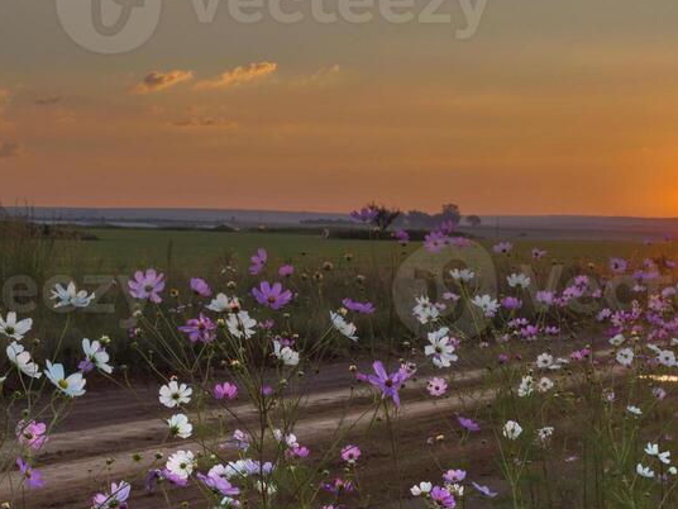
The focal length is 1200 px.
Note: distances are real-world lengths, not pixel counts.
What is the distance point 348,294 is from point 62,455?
7923 mm

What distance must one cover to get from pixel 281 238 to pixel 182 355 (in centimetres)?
2932

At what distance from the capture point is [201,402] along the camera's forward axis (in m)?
3.12

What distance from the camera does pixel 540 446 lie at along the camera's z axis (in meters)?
5.57

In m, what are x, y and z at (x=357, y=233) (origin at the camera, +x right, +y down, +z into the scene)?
(0.07, -0.08, 5.10)

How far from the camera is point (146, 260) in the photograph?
17146 millimetres

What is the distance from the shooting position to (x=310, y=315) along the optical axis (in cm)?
1204

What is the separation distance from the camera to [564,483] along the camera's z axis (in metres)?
5.90

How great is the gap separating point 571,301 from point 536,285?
316cm

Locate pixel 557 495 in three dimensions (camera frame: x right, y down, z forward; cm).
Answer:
(97, 109, 548)

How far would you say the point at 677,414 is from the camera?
675cm

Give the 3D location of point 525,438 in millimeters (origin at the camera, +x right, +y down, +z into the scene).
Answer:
(811, 816, 5372)

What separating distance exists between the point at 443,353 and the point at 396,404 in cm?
45

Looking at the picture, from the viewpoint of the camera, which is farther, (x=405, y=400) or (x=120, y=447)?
(x=405, y=400)

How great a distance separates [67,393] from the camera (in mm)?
2779

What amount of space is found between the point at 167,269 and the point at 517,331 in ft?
29.7

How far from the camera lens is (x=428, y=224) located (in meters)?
4.78

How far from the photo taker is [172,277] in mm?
14837

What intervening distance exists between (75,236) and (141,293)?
37.4ft
